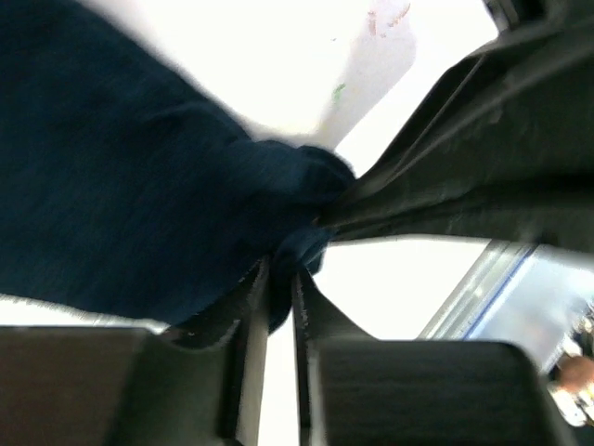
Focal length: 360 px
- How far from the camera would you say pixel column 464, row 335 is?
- 36.0cm
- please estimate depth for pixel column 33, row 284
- 11.1cm
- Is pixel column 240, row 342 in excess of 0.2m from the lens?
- nope
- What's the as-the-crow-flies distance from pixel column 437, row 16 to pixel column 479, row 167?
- 12.2cm
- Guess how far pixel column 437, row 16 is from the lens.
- 16.9cm
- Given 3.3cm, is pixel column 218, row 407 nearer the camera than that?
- nope
